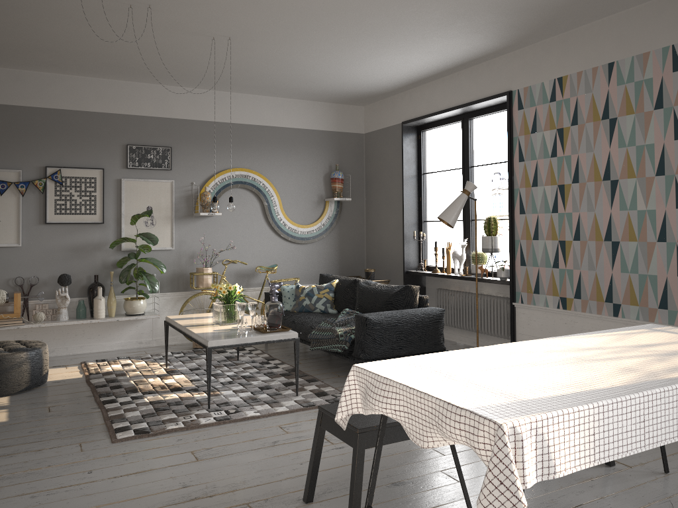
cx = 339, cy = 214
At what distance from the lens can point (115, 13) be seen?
455cm

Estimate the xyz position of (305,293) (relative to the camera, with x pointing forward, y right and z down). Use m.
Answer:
(6.37, -0.36, 0.86)

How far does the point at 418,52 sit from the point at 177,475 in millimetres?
4190

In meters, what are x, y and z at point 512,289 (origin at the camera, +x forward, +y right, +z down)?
(5.57, 1.65, 0.72)

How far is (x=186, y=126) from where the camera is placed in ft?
22.6

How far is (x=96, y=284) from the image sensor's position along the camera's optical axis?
624 cm

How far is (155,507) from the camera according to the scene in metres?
2.77

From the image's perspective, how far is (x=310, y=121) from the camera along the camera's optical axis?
7681 mm

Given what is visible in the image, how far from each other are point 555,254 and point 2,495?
14.3ft

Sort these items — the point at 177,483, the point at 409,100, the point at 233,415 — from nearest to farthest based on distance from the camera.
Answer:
the point at 177,483 → the point at 233,415 → the point at 409,100

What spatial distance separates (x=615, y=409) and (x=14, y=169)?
239 inches

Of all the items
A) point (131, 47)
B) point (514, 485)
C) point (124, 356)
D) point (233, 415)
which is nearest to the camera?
point (514, 485)

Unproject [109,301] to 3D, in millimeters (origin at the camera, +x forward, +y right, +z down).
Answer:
(6222, -2437, 928)

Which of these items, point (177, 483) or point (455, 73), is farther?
point (455, 73)

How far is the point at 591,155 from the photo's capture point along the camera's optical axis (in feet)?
15.9

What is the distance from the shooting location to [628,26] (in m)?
4.55

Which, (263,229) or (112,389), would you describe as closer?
(112,389)

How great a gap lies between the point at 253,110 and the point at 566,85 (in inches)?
149

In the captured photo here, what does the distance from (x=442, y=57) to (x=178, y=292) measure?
3.92 metres

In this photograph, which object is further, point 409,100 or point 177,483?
point 409,100

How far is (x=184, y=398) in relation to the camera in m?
4.47

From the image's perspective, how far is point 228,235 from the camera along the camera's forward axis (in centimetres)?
711

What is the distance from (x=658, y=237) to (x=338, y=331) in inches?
103
